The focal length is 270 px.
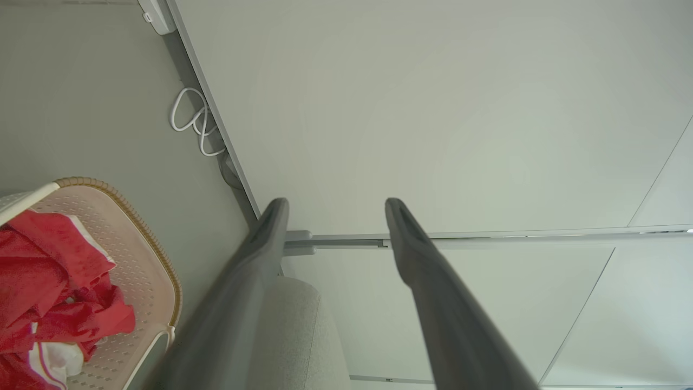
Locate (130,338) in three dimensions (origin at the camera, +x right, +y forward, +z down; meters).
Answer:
(-0.345, 0.407, 0.242)

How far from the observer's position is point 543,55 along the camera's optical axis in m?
0.56

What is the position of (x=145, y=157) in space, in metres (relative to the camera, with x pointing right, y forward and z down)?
(-0.446, 0.578, -0.066)

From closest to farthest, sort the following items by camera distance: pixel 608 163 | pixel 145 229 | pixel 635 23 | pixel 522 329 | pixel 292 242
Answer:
pixel 145 229 < pixel 635 23 < pixel 608 163 < pixel 292 242 < pixel 522 329

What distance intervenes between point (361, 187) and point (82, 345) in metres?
0.67

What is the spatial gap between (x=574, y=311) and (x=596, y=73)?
36.51 inches

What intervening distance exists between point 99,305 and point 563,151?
99.8cm

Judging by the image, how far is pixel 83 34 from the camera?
0.45 m

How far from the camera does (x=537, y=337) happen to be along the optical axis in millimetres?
1139

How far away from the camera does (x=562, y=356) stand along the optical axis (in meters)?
1.20

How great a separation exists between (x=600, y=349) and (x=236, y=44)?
6.064ft

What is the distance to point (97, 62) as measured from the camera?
1.567 feet

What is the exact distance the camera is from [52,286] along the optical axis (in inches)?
11.26

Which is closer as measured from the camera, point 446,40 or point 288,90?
point 446,40

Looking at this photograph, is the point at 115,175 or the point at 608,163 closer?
the point at 115,175

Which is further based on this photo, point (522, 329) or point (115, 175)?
point (522, 329)

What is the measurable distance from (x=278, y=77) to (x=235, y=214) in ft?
1.63

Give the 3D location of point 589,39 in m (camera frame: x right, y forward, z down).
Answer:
(0.511, 0.531, -0.313)

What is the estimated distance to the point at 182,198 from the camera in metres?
0.68

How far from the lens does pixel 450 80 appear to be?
613mm

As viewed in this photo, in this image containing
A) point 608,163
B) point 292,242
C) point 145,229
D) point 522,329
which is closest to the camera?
point 145,229

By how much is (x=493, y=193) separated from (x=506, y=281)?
0.41 meters

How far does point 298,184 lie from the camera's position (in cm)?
83.5
